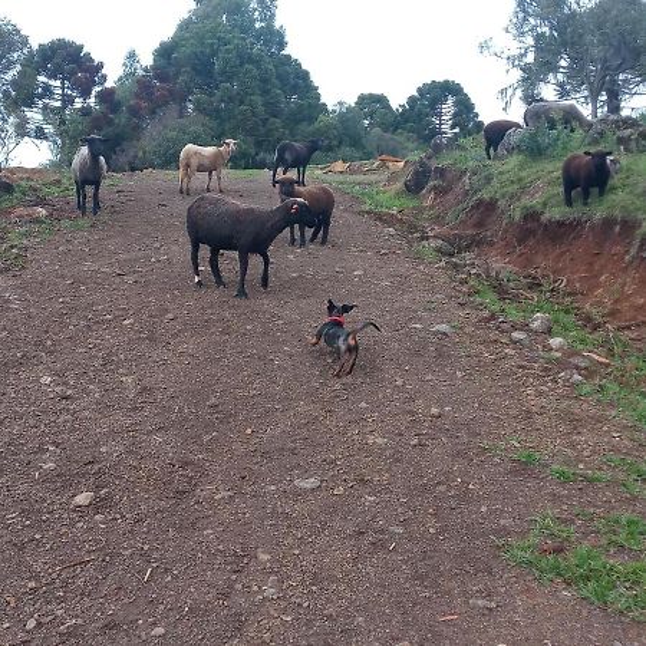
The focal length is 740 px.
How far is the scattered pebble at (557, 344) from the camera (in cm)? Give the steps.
Edge pixels: (547, 343), (566, 343)
True span ≈ 20.2 cm
Span in the image = 566 − 547 = 19 px
Distance = focal length × true span / span in the image = 740 × 20.2 / 19 = 786.7 cm
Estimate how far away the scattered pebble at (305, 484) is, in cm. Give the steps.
Edge pixels: (295, 485), (320, 481)
True span ≈ 18.3 cm
Span in the image = √((320 − 295)² + (485 − 481)²) = 25 px
Distance = focal length × true span / span in the image = 740 × 18.3 / 25 = 541.7 cm
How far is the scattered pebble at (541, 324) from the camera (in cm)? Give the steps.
Edge pixels: (528, 324), (551, 324)
True span ≈ 26.5 cm
Span in the image = 551 − 528 = 23 px
Distance = focal length × true span / span in the image = 740 × 26.5 / 23 = 852.6 cm
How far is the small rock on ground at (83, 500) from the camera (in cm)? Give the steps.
Edge pixels: (71, 502), (94, 497)
True span ≈ 15.9 cm
Span in the image = √((94 − 71)² + (502 − 497)²) = 24 px
Distance = focal length × true span / span in the image = 740 × 15.9 / 24 = 490.2 cm
